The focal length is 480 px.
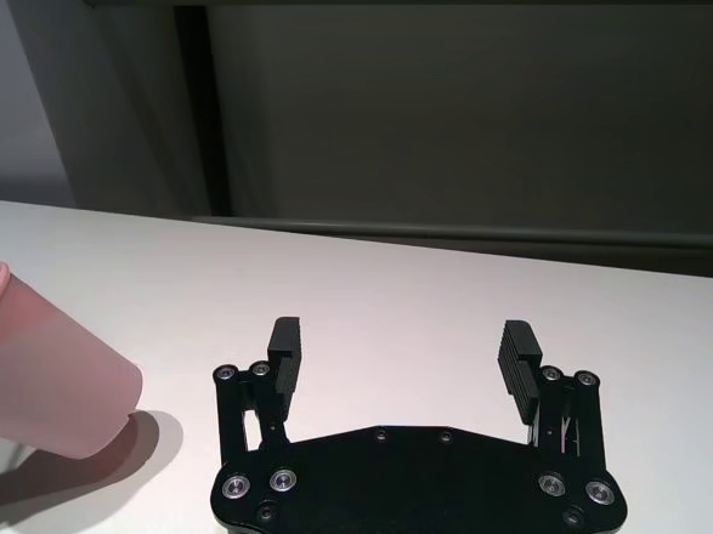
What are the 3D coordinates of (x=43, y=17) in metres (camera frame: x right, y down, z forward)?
(-0.361, -0.287, 0.561)

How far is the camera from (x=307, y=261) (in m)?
0.44

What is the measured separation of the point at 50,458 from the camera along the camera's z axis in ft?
0.85

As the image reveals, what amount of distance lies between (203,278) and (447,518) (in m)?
0.36

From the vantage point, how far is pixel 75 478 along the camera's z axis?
0.25m

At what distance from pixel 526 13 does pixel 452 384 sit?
2.228 feet

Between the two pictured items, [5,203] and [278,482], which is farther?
[5,203]

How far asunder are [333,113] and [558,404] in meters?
0.81

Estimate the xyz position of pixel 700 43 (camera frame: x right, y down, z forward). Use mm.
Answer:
(537, -350, 731)

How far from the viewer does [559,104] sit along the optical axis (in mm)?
805

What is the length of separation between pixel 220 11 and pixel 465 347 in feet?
2.52

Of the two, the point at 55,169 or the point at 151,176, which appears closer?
the point at 55,169

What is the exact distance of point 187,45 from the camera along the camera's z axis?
2.877 feet

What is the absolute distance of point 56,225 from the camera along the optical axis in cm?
52.1

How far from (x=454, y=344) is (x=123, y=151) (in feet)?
2.01

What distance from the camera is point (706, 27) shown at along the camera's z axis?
0.72 metres

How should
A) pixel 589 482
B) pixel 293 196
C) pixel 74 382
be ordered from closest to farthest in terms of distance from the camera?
1. pixel 589 482
2. pixel 74 382
3. pixel 293 196

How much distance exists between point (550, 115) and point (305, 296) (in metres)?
0.63

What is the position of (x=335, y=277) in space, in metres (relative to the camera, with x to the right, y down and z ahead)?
(-0.018, 0.009, 0.419)

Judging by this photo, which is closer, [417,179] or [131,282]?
[131,282]

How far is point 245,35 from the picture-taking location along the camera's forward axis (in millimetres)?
831

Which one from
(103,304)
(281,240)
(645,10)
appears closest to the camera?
(103,304)

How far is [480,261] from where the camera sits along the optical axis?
438 millimetres
